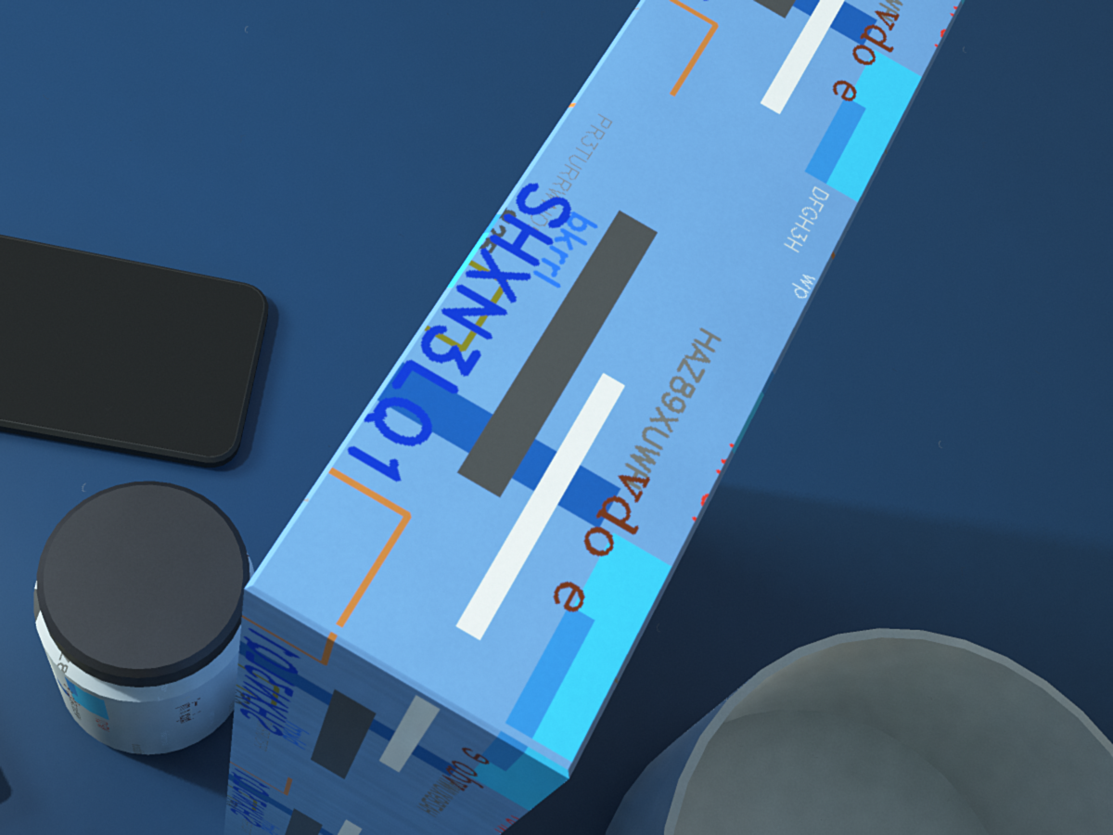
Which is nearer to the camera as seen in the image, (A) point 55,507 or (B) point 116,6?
(A) point 55,507

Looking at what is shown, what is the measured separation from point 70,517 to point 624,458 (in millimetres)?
239

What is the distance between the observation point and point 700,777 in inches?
20.41

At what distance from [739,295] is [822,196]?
27 mm

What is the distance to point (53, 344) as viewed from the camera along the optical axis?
1.730 feet

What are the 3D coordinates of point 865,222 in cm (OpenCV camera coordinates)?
(13.9, -8.8, 64.4)

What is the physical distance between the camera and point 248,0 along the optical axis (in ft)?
2.032

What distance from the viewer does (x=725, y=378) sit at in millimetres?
232

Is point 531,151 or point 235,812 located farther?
point 531,151

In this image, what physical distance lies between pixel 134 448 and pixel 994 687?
0.312 m

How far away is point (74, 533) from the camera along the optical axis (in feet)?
1.331

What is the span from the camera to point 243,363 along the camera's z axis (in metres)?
0.541

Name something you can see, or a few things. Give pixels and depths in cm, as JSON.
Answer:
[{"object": "jar", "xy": [144, 614], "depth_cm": 40.1}]

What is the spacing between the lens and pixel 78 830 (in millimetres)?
469

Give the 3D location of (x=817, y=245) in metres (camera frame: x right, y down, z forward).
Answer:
(0.045, -0.030, 0.247)

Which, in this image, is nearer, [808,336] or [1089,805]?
[1089,805]

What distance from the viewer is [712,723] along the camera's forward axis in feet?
1.418

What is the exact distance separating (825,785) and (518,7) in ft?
1.192
